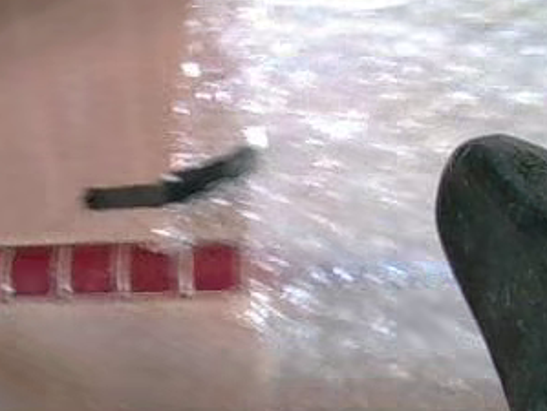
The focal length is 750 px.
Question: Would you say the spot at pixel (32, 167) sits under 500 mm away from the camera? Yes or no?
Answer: Yes.

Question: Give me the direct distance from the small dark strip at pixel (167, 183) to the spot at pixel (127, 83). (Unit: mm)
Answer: 84

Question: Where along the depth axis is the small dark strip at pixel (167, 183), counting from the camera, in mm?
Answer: 263

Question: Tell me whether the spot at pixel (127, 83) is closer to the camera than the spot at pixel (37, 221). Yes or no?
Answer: No.

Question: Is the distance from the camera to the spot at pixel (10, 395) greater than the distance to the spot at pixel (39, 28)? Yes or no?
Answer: No.

